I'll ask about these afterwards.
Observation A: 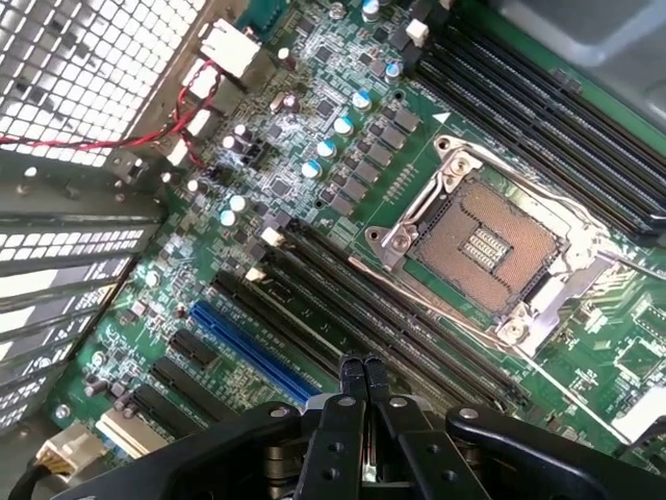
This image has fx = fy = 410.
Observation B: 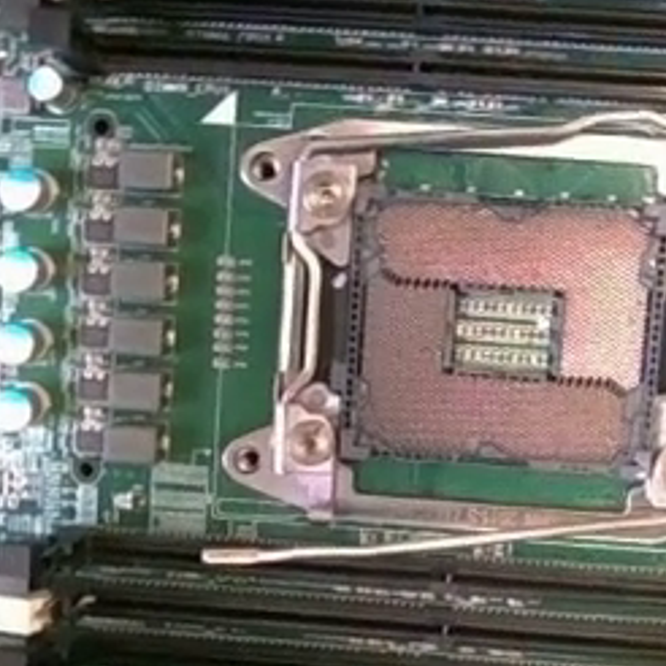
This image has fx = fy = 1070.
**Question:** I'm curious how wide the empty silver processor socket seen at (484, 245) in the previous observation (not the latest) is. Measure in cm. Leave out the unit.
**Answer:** 5.8

